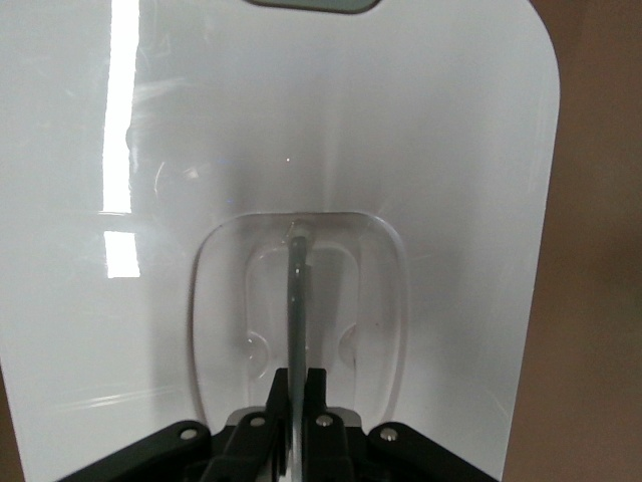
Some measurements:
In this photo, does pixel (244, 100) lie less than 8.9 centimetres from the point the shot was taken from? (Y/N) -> N
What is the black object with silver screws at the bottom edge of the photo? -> a robot gripper
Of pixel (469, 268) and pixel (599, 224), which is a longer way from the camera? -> pixel (599, 224)
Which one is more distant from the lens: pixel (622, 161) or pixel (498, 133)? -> pixel (622, 161)
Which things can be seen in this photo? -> A glossy white panel, a clear recessed piece with an upright strip, a black gripper, part of a grey-green shape at the top and a brown surface.
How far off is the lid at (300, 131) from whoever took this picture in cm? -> 18.7
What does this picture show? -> A black gripper closes around an upright translucent strip at a clear recess in a glossy white panel, with a brown surface behind it.
